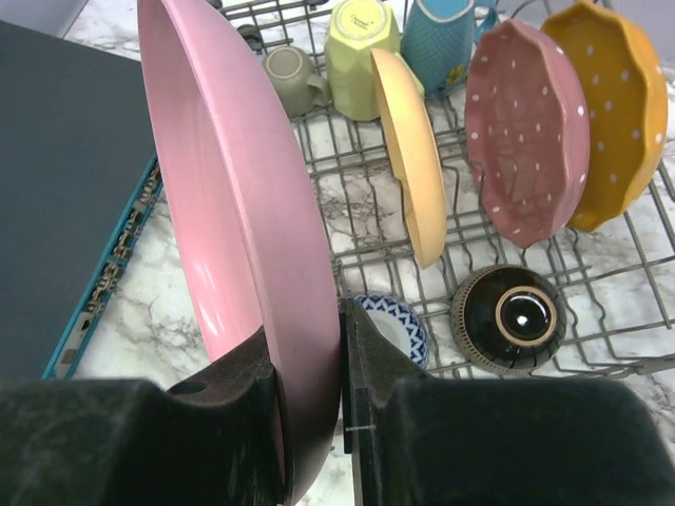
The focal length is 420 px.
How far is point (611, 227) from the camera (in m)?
0.451
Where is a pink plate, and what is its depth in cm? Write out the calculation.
Position in the image: (528, 134)
Edge pixels: (515, 21), (540, 239)
Span in the image = √((540 - 515)² + (239 - 21)²) = 219 px
Actual span ≈ 17.3 cm
Depth = focal length · actual span / span in the image = 420 · 17.3 / 219 = 33.2 cm
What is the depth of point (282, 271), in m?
0.089
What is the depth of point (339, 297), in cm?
45.4
